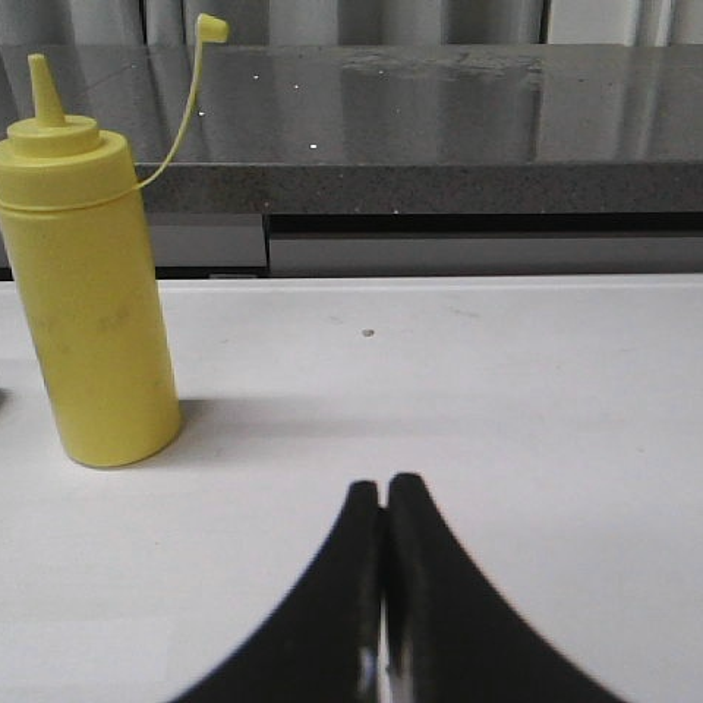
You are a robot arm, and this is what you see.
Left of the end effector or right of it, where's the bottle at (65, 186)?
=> left
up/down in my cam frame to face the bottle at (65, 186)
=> up
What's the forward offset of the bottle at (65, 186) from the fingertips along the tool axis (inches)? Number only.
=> 8.3
